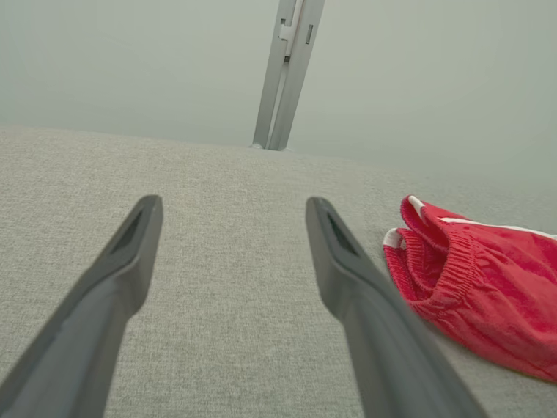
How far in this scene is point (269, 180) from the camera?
39.9 cm

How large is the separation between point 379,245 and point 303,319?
118mm

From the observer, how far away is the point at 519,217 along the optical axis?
46.6 cm

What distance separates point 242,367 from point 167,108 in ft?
2.055

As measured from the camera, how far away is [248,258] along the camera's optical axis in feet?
0.937

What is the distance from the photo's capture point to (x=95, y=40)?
2.026 ft

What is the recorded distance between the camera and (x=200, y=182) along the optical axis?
1.193 feet

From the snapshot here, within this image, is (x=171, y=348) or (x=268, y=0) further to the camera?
(x=268, y=0)

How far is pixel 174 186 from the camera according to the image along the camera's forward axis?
345 mm

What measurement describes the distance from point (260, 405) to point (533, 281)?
0.658 feet

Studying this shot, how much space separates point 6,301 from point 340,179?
1.165ft

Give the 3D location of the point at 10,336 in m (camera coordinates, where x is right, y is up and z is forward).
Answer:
(-0.155, -0.075, 0.189)

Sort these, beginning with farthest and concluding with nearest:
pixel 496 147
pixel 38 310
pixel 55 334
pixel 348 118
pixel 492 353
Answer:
pixel 496 147 > pixel 348 118 > pixel 492 353 > pixel 38 310 > pixel 55 334

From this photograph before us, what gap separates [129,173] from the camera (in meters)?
0.349

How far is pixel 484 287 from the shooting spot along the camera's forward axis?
251 mm

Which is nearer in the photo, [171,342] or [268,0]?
[171,342]

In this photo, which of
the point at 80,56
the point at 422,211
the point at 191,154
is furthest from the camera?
the point at 80,56

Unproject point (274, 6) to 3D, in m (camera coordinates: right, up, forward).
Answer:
(-0.007, 0.379, 0.653)

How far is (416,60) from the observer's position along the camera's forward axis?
758 mm

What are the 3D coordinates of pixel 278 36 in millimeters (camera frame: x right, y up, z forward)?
(0, 336, 683)

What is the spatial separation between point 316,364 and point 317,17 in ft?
2.095

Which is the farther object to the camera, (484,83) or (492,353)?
(484,83)

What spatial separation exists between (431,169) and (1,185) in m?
0.872
